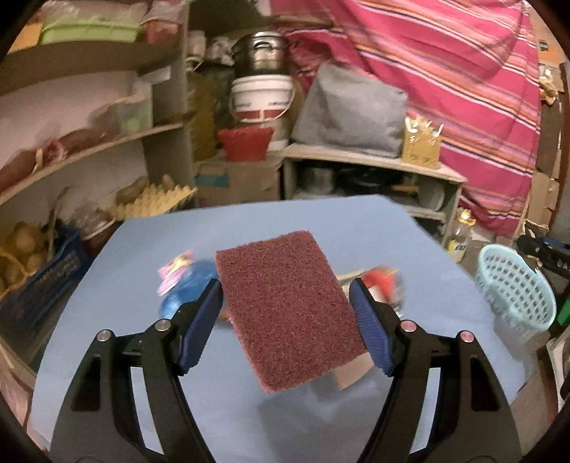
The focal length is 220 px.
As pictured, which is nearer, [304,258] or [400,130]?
[304,258]

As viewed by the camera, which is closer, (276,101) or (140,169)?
(140,169)

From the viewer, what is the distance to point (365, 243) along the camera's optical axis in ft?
1.29

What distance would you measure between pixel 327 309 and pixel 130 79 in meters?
1.03

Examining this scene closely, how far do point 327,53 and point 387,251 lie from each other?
1.07m

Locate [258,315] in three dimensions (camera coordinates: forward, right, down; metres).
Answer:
(0.103, -0.013, 0.044)

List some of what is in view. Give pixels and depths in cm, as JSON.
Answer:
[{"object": "blue table", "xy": [249, 410], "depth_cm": 15.5}]

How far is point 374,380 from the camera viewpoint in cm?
17.6

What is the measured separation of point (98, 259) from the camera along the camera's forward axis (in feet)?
1.13

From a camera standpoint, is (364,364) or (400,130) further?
(400,130)

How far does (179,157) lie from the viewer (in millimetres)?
765

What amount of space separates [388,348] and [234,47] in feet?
3.82

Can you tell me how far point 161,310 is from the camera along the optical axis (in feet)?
0.71

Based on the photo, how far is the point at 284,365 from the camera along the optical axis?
89mm

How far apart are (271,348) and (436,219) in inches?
38.69

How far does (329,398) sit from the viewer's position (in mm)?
165

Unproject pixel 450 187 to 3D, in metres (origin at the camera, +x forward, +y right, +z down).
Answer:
(0.728, 0.701, -0.166)

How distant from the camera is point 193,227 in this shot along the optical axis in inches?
17.30
